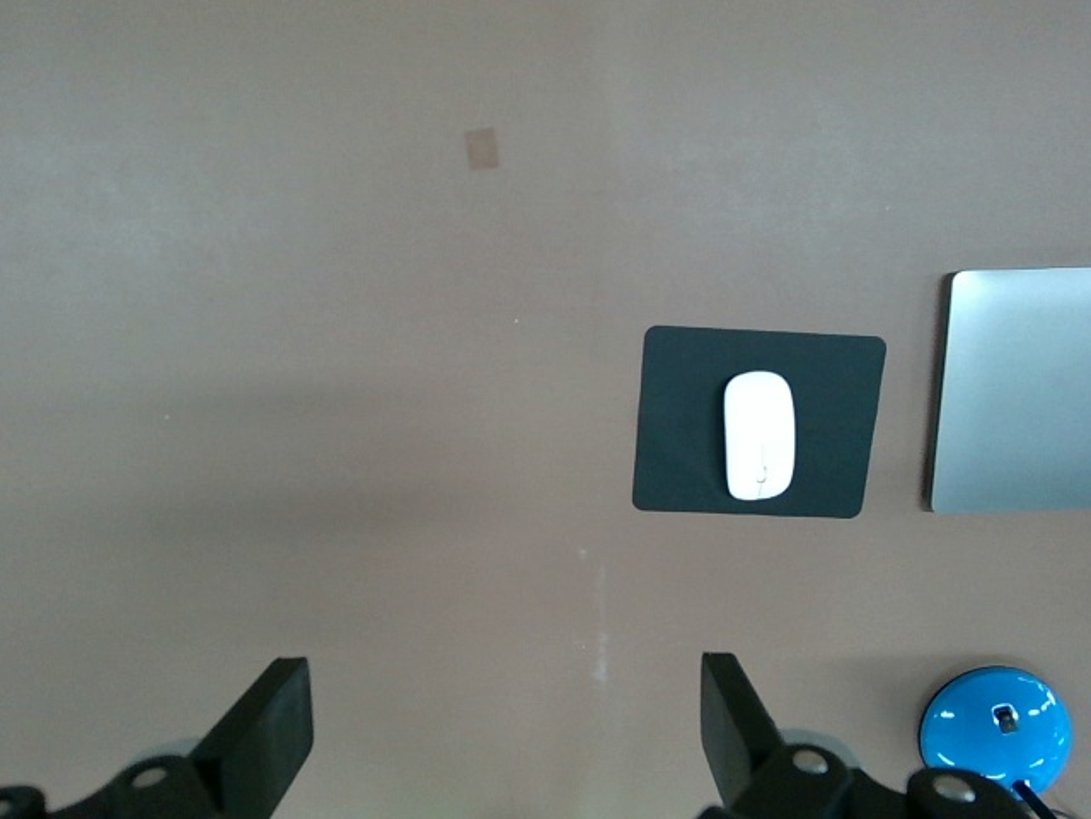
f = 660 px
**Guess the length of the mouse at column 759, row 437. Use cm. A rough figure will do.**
The longest measurement of the mouse at column 759, row 437 is around 11 cm.

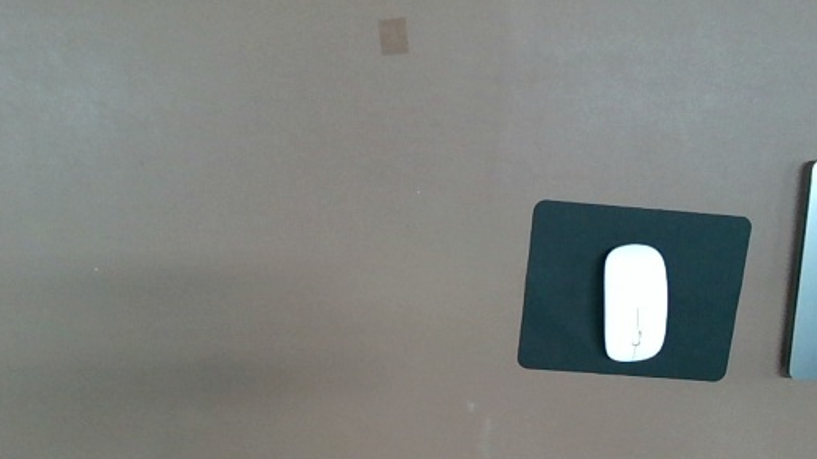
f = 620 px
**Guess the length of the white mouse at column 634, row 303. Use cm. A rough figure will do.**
The longest measurement of the white mouse at column 634, row 303 is around 11 cm.

